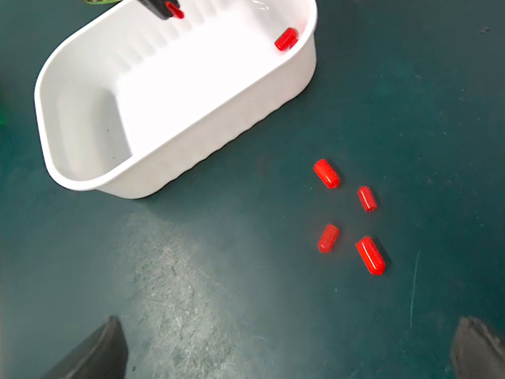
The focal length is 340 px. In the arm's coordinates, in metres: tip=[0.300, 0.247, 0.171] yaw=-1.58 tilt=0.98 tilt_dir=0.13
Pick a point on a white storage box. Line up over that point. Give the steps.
White storage box: pixel (148, 88)
Spot straight below the gripper: (331, 348)
Error right in the image ≈ -0.185 m
Error up in the image ≈ 0.232 m
Image right, in the arm's axes = (cos(yaw), sin(yaw)) = (cos(-1.58), sin(-1.58)) = (-0.009, -1.000)
Image up, in the arm's axes = (-sin(yaw), cos(yaw)) = (1.000, -0.009)
Move = error right * image right + error up * image up = -0.185 * (-0.009, -1.000) + 0.232 * (1.000, -0.009) = (0.234, 0.183) m
New position = tip + move = (0.300, 0.247) + (0.234, 0.183) = (0.534, 0.430) m
Length of the move = sqrt(0.234^2 + 0.183^2) = 0.297 m
Lined up before moving (within 0.02 m)? 0.297 >= 0.02, so no
